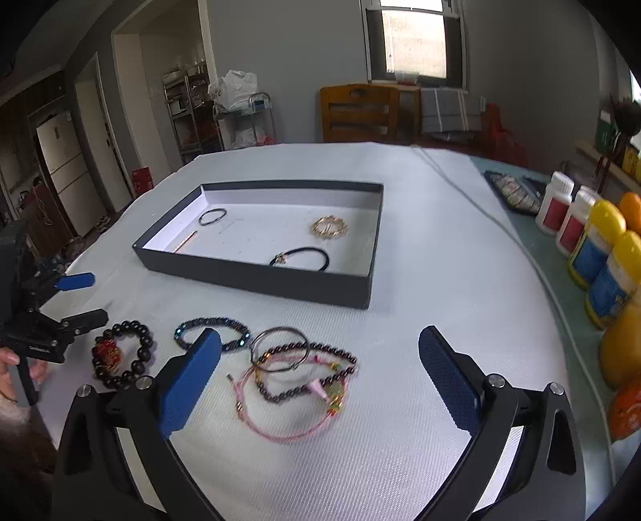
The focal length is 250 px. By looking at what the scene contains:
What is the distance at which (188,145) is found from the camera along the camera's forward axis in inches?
85.88

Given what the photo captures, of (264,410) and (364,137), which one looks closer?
(264,410)

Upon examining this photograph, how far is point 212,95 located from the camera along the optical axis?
3.387 feet

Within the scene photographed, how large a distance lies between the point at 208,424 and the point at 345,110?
1330 mm

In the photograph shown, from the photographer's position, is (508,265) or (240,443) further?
(508,265)

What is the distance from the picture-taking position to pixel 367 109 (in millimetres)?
1060

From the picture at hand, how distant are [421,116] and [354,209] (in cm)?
94.3

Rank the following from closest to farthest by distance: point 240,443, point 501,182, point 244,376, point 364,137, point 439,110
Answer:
point 240,443 < point 244,376 < point 501,182 < point 439,110 < point 364,137

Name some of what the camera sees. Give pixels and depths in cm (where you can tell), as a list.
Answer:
- dark tray (257, 277): 21.5 cm
- dark blue bead bracelet (238, 326)
- black hair tie (301, 257)
- thin bangle (212, 217)
- gold hair clip (329, 227): 29.7 cm
- white table cover (421, 313): 20.0 cm

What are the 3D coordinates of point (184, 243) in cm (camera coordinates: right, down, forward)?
(-18.7, -2.7, 31.0)

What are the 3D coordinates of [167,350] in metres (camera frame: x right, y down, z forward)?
(-0.141, 0.082, 0.190)

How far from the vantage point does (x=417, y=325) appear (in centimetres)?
19.1

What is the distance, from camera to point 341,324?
20.2 centimetres

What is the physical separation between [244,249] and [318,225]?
9.7 centimetres

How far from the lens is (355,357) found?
17.3cm

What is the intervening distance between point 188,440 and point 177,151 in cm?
285.4

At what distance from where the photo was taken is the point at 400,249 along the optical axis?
263 mm

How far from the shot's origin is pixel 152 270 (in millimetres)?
279
